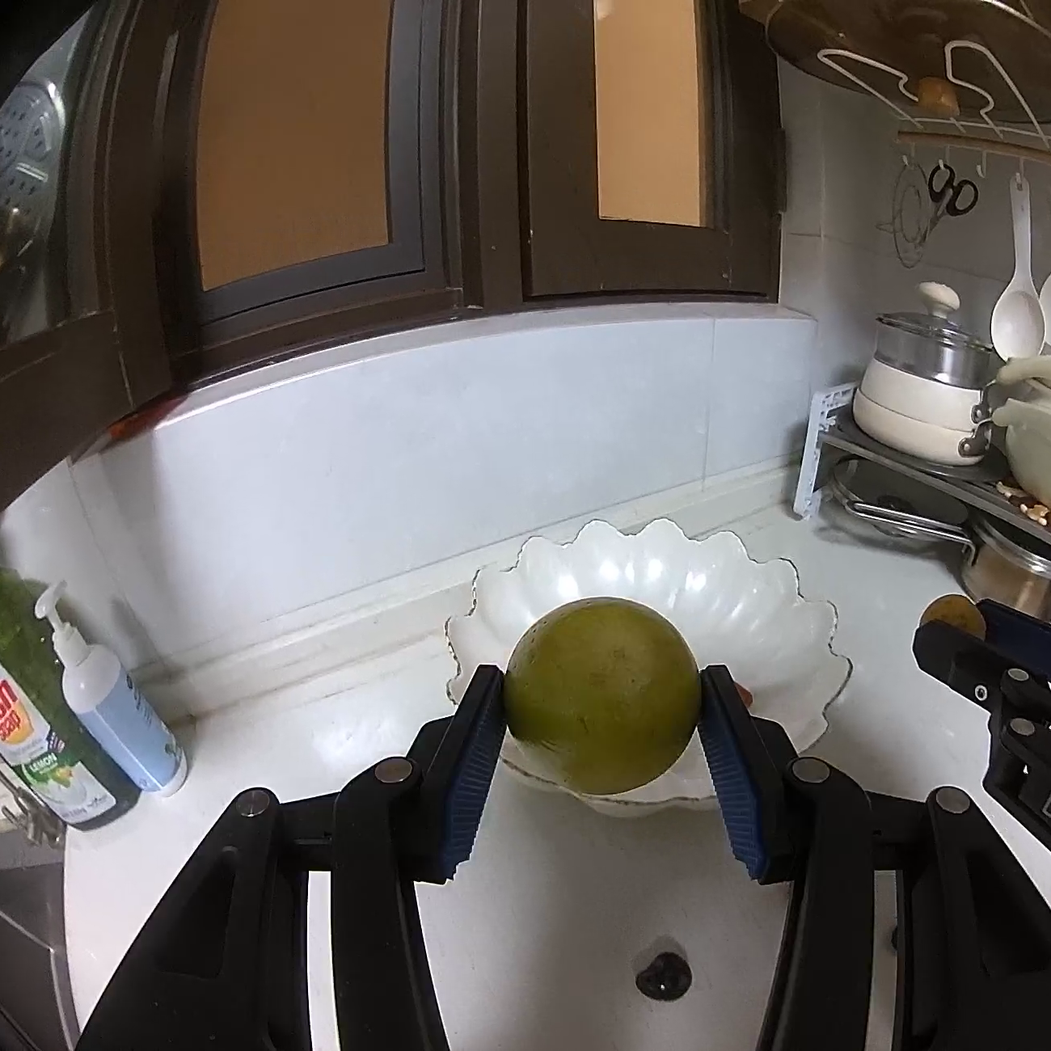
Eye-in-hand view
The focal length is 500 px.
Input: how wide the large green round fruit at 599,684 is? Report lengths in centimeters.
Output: Around 4.2 centimeters
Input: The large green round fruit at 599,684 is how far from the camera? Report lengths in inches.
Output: Around 3.8 inches
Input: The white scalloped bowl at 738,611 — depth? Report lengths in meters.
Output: Around 0.415 meters
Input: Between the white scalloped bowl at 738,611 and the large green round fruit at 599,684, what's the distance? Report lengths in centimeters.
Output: Around 34.1 centimeters
